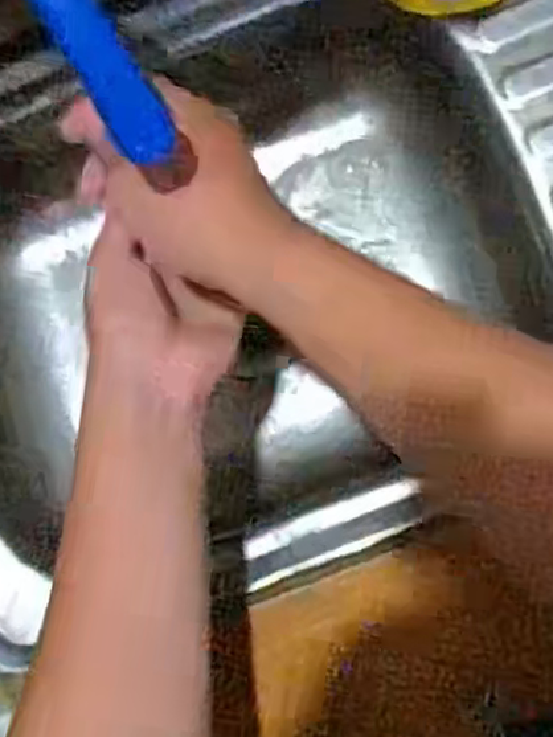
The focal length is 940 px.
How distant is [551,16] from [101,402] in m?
0.390

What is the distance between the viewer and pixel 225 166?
0.444 m

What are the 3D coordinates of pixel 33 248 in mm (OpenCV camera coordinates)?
(-188, -93, 731)

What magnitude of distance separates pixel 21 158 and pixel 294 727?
1.458 ft

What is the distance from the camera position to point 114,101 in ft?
1.139

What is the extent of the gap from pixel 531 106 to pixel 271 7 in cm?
19.5

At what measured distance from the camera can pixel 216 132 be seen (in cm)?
44.8

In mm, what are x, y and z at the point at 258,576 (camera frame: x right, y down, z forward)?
(-11, 127, 581)

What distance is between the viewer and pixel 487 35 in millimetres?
621

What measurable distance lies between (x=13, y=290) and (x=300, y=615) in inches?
13.62

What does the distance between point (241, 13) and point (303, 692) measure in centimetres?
44.8

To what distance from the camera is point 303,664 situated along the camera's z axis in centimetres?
55.0

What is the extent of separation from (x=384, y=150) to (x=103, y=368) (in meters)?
0.364

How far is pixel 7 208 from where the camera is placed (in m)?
0.709

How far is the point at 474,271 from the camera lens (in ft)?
2.274

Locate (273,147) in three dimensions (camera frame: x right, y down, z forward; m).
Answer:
(-0.003, -0.173, 0.739)

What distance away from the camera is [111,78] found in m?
0.343

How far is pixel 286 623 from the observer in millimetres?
553
